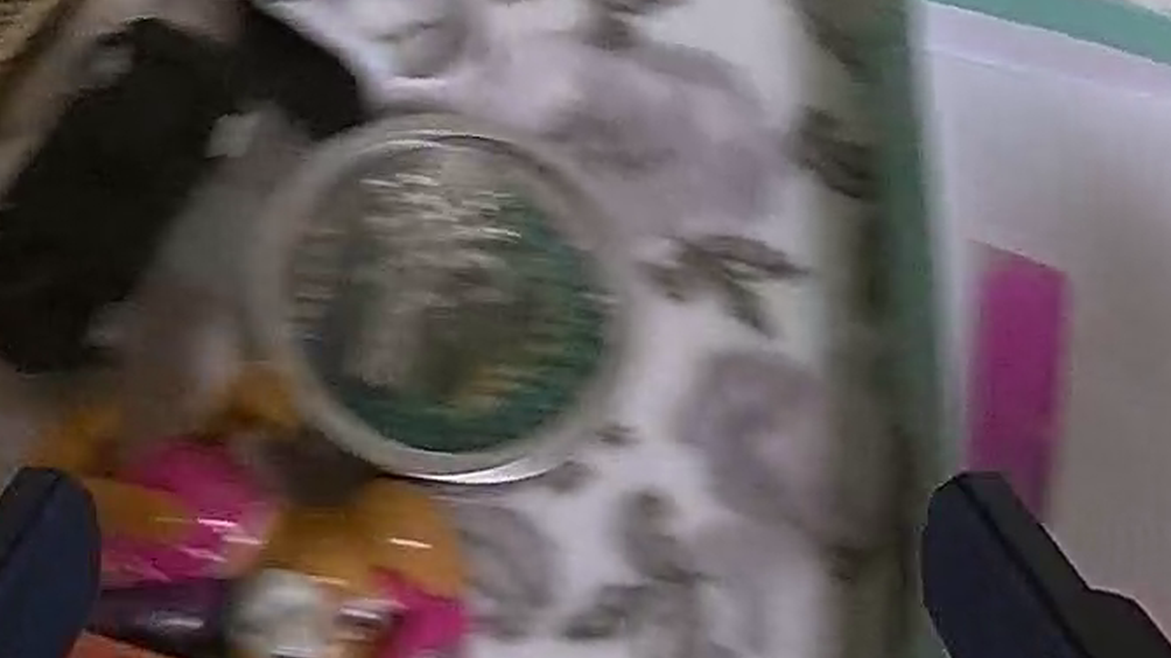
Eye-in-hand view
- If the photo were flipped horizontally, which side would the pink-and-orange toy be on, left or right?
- Right.
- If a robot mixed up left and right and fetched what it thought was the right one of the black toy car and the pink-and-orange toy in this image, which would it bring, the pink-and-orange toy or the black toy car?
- The black toy car.
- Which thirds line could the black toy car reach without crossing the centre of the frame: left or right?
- Left.
